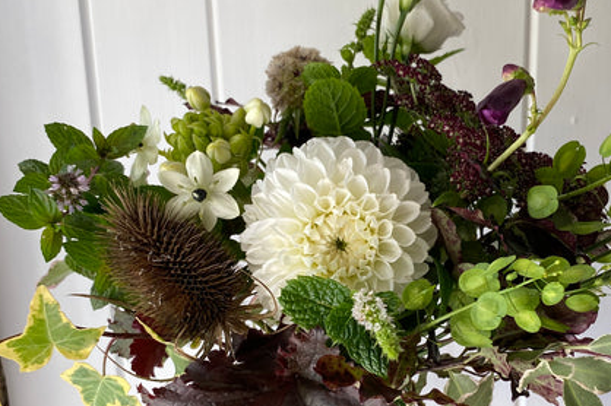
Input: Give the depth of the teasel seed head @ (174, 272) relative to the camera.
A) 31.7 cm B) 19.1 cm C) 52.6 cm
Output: C) 52.6 cm
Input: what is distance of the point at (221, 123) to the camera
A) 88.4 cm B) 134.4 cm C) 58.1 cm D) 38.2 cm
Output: C) 58.1 cm
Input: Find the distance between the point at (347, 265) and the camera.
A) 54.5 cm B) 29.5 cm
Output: A) 54.5 cm
